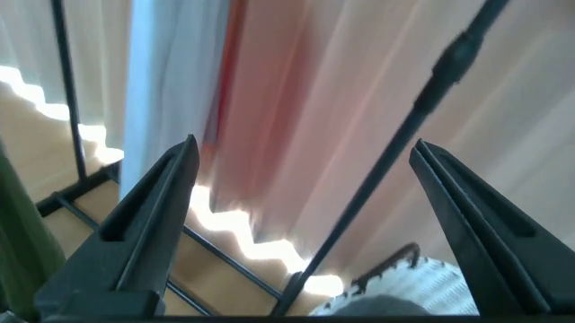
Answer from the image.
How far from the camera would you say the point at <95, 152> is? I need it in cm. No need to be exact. 94 cm
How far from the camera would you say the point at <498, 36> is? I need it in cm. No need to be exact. 41 cm
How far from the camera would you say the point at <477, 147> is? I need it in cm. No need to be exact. 51 cm
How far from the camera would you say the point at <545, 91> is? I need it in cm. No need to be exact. 43 cm
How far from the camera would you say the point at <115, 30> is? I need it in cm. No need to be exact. 67 cm
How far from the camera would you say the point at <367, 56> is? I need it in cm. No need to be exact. 48 cm
